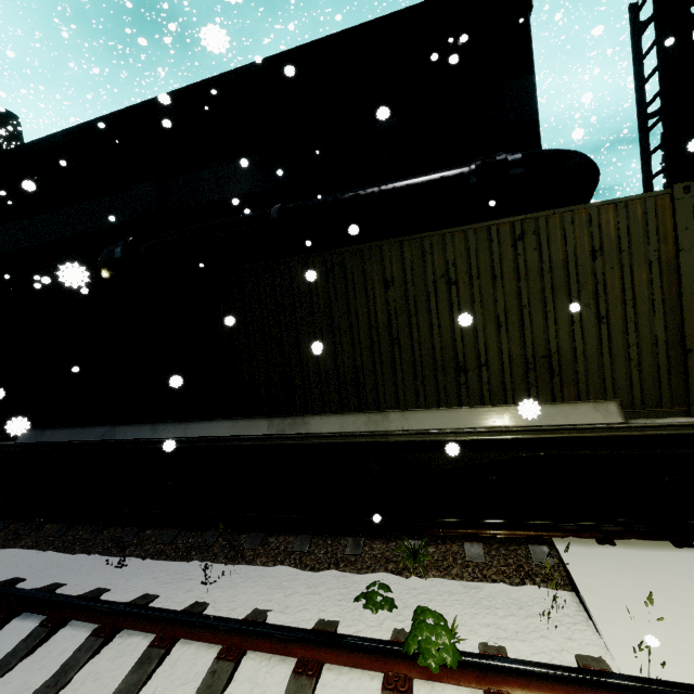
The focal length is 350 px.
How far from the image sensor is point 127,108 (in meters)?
11.2

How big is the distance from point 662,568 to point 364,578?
126 inches

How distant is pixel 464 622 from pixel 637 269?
4.32 metres

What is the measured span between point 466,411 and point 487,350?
85 cm

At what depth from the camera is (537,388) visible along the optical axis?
175 inches

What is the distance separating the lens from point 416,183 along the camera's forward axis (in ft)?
25.6

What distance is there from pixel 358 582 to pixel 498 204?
298 inches

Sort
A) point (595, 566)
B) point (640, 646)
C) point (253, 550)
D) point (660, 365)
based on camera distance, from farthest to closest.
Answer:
1. point (253, 550)
2. point (660, 365)
3. point (595, 566)
4. point (640, 646)

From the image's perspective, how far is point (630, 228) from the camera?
4090 mm

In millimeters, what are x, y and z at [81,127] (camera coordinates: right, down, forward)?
(-8924, -7391, 11680)

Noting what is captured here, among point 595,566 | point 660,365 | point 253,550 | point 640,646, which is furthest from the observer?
point 253,550

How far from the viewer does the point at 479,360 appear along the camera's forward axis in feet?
15.1

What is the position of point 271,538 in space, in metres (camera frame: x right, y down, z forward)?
(-1.13, 2.87, 5.21)

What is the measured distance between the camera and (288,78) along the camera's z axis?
31.8 ft

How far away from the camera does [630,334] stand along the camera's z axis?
13.5ft

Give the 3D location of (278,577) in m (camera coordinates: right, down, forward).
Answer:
(-0.88, 2.93, 4.42)

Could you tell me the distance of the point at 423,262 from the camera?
15.5 ft

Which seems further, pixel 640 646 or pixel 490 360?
pixel 490 360

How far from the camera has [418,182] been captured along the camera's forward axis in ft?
25.6

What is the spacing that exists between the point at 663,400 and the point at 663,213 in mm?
2180

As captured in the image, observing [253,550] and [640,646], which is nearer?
[640,646]

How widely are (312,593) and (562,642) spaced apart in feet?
8.14
